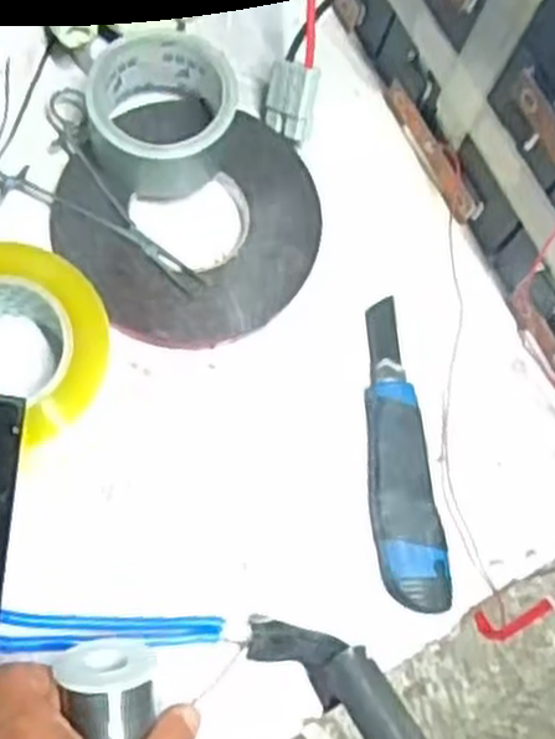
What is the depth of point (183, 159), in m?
0.608
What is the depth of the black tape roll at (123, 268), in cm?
64.6
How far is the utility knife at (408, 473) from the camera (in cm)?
60.5
